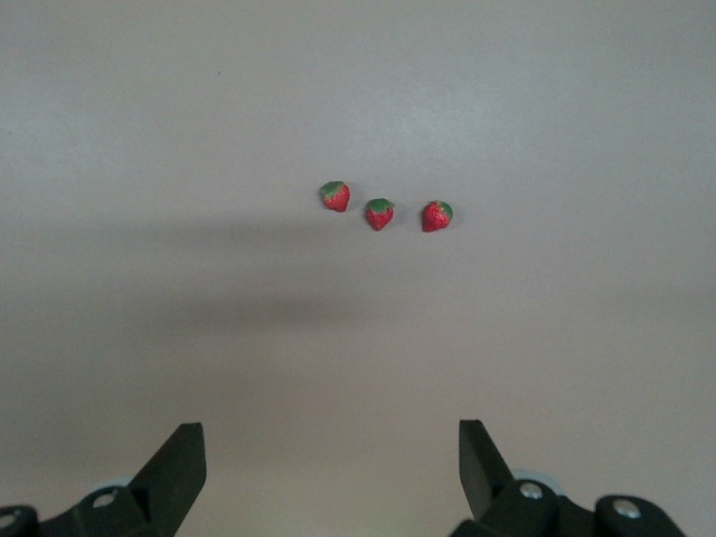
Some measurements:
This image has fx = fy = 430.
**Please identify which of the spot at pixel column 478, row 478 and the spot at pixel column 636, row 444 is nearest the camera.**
It looks like the spot at pixel column 478, row 478 is nearer.

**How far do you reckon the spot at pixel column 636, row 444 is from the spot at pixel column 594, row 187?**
The distance is about 35.5 centimeters.

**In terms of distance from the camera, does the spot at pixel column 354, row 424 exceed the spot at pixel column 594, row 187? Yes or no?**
Yes

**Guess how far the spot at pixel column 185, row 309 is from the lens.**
The camera is 53.6 centimeters from the spot at pixel column 185, row 309.

